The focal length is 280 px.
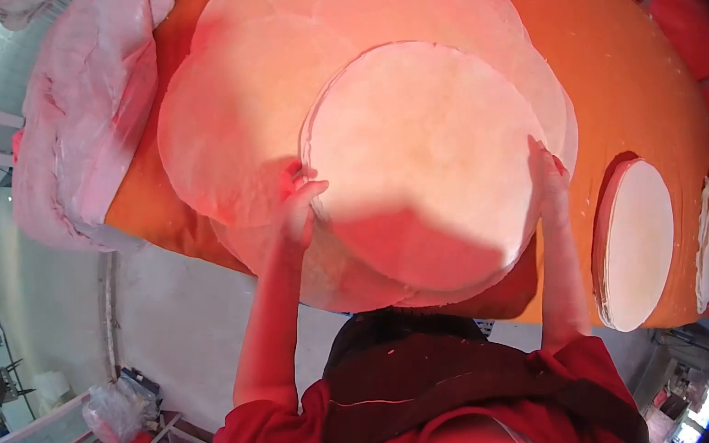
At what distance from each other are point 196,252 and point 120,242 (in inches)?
18.52

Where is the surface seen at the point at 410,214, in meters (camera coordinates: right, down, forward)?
(0.080, -0.009, 0.395)

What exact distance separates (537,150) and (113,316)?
6.481ft

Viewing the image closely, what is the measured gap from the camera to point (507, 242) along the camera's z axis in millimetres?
393

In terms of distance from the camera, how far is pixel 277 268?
0.303 m

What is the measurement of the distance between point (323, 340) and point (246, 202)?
0.946 metres

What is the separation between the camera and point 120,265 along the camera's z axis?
1.163m

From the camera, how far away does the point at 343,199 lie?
39.1cm

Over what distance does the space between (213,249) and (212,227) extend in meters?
0.040

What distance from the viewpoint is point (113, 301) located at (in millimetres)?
1140

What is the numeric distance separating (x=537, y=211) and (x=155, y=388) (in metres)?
1.913

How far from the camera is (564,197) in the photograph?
330 millimetres

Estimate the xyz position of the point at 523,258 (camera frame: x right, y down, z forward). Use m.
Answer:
(0.278, 0.063, 0.399)

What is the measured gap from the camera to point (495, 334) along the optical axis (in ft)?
3.668

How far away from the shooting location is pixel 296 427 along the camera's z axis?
202 mm

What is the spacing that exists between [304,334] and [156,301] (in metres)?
0.868

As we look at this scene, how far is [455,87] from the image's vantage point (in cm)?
38.8

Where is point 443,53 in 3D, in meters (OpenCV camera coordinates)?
(0.152, -0.276, 0.389)
